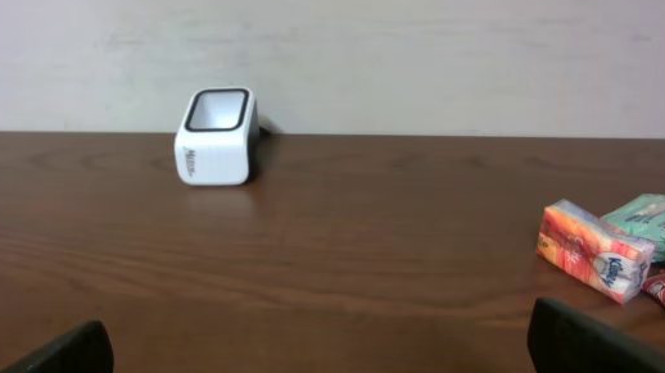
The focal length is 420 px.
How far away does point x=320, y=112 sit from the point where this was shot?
60.8 cm
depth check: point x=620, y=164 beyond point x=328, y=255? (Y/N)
Y
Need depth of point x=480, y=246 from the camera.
39.0 cm
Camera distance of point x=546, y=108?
57.7 cm
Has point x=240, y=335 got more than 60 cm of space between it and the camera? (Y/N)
N
